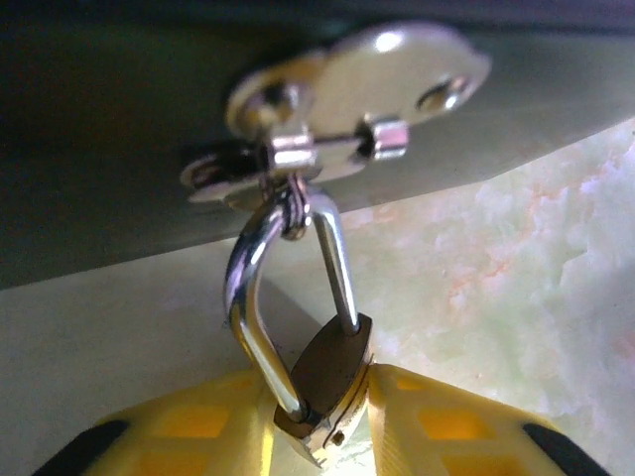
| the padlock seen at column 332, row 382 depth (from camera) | 8 cm. |
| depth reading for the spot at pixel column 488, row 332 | 13 cm. |
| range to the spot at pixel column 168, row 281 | 9 cm. |
